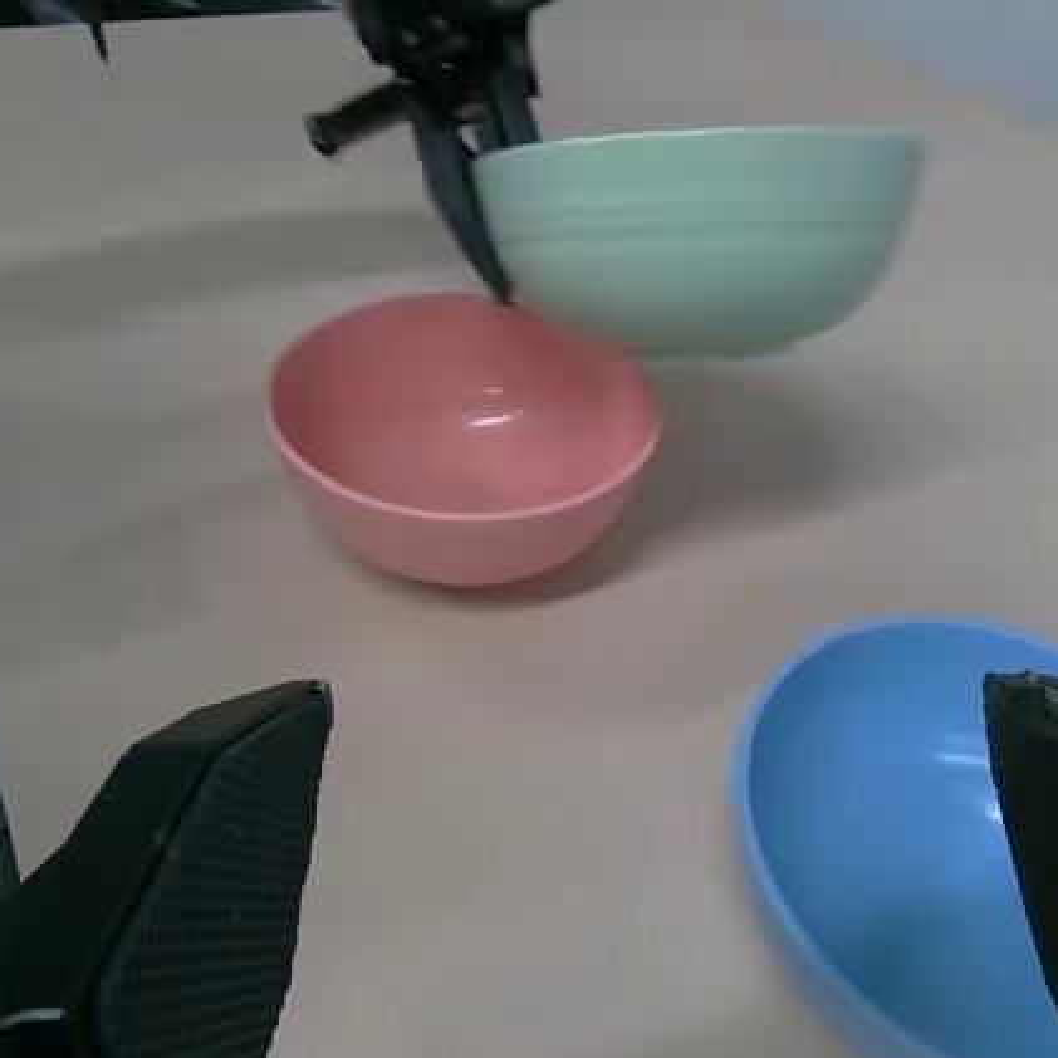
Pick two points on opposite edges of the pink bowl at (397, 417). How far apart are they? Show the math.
Physical span ≈ 12.2 cm
Opposite edges: (274, 369), (622, 505)
Span in pixels = sqrt((622 - 274)^2 + (505 - 369)^2) = 374 px
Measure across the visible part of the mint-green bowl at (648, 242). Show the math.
Physical span ≈ 11.9 cm
Opposite edges: (496, 242), (898, 242)
Span in pixels = 898 - 496 = 402 px
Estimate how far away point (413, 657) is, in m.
0.31
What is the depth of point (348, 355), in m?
0.35
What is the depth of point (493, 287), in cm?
33.7
